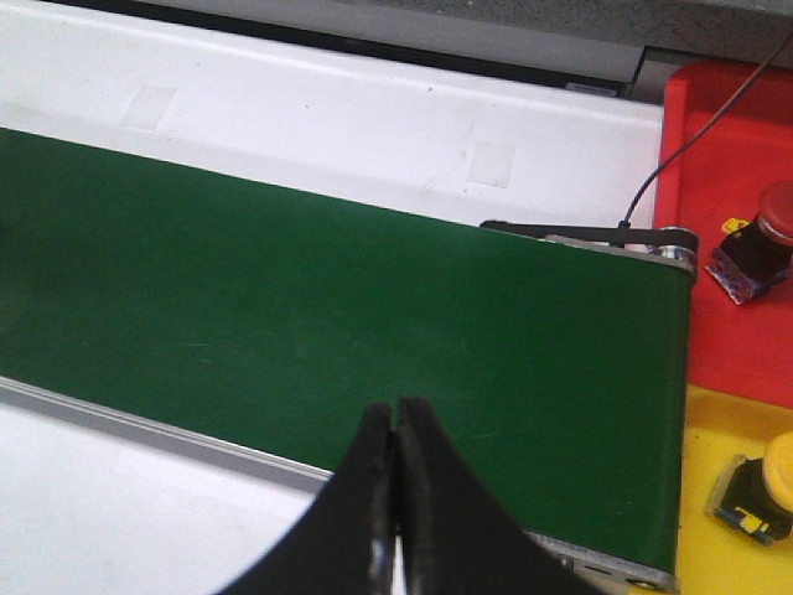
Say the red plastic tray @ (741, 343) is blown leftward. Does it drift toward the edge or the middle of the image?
the middle
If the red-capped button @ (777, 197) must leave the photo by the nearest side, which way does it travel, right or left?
right
